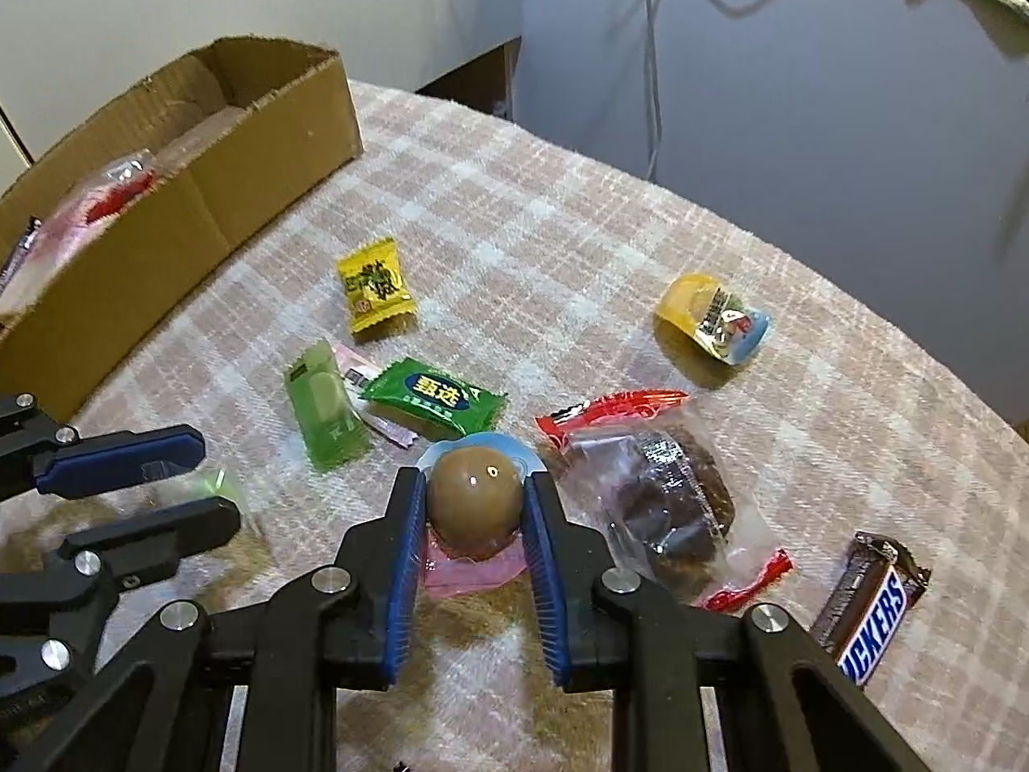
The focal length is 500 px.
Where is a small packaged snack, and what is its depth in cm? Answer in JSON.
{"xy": [368, 272], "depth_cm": 20.4}
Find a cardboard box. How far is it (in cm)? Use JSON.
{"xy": [295, 133], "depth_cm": 21.6}
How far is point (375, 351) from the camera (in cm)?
19.2
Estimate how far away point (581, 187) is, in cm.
23.3
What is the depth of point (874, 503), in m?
0.138
